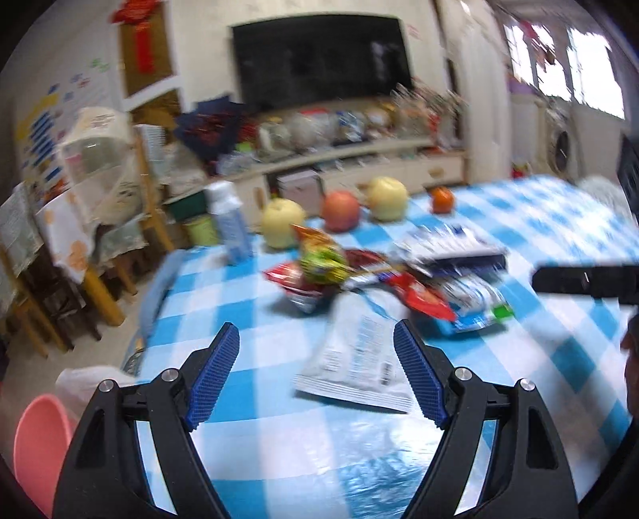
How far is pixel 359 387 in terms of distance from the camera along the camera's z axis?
0.17m

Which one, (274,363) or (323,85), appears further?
(323,85)

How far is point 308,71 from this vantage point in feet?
4.03

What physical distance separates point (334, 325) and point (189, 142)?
1369 mm

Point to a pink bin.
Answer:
(40,443)

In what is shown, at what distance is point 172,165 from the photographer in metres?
1.25

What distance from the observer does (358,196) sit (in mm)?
1431

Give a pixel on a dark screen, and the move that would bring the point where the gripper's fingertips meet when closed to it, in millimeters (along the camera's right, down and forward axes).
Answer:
[319, 64], offset (26, -1310, 1078)

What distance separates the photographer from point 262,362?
0.23 meters

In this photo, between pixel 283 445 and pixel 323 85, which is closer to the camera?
pixel 283 445

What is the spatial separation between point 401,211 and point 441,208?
0.278 ft

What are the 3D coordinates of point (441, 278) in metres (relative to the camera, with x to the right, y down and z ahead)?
(0.138, 0.019, 0.243)

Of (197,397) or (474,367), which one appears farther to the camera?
(474,367)

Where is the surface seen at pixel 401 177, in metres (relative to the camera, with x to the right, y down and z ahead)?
(0.552, -0.537, 1.435)

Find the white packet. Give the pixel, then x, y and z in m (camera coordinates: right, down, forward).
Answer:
(355, 359), at (0.033, 0.082, 0.191)

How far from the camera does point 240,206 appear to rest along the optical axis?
1.192 feet

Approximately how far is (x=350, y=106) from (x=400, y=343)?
5.636 feet

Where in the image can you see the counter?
(539, 223)

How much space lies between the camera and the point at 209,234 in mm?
1430

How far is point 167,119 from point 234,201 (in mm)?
1469

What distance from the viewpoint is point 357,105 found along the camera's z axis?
56.08 inches
